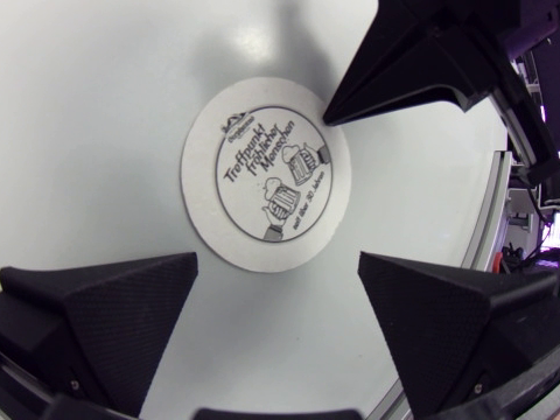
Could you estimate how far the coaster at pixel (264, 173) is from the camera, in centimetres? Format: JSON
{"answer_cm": 13}

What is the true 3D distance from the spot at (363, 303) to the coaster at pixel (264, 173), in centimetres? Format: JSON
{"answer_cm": 13}

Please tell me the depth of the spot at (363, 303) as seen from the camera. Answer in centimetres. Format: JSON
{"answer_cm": 18}

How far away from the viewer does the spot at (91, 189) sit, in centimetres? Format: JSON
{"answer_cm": 9}

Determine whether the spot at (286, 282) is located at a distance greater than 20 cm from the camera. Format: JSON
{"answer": false}

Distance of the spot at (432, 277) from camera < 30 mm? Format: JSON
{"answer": false}

